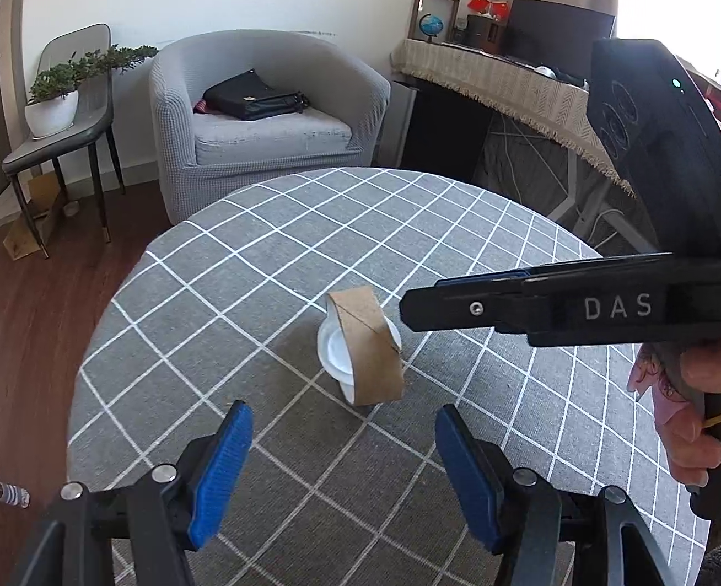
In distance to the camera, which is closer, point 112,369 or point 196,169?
point 112,369

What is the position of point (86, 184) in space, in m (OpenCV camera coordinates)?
(-1.266, -0.548, 1.146)

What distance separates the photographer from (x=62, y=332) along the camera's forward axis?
0.682 meters

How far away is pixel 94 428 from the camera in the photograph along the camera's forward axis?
0.368ft

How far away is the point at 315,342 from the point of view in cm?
17.4

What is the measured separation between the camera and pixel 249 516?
0.105 m

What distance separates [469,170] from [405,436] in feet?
5.696

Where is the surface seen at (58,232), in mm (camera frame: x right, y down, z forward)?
(-1254, -289, 985)

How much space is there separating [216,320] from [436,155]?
5.158 ft

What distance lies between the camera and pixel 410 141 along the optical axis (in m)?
1.432

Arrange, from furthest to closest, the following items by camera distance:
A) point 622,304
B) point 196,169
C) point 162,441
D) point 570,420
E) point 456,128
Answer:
point 456,128, point 196,169, point 570,420, point 162,441, point 622,304

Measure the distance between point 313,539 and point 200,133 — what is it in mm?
974

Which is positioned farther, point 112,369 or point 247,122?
point 247,122

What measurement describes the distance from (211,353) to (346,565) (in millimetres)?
118

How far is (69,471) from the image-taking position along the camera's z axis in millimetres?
93

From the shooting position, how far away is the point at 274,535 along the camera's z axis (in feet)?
0.335

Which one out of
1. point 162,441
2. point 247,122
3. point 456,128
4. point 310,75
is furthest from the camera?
point 456,128

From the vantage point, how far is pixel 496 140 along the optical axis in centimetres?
150.1

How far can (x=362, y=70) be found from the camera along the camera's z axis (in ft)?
3.005

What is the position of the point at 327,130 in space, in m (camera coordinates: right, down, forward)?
(-0.096, -0.501, 0.954)

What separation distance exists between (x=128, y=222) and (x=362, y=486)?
1.354 metres

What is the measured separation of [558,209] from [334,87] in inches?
35.22
